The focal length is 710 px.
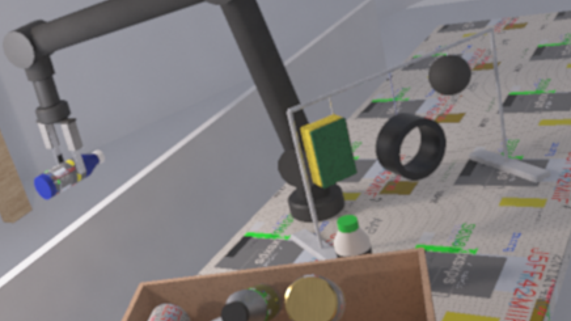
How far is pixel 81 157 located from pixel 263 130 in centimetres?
46.1

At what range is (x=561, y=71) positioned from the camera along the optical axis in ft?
5.474

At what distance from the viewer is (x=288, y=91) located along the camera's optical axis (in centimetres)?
121.1

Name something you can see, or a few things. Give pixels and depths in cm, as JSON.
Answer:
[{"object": "jar", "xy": [314, 303], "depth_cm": 76.9}, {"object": "bottle", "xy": [252, 307], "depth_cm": 80.5}]

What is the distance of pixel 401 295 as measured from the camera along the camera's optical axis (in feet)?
3.031

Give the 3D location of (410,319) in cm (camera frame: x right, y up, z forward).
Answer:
(15.9, -20.4, 93.7)

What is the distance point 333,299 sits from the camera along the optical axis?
76.7 centimetres

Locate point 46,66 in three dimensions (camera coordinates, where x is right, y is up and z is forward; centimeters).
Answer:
(-48.0, 19.1, 138.8)

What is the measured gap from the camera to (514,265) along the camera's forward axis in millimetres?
1035

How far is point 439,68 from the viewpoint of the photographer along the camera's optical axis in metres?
1.171

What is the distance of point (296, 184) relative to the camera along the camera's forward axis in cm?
125.3

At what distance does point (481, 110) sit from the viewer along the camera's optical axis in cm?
156.6
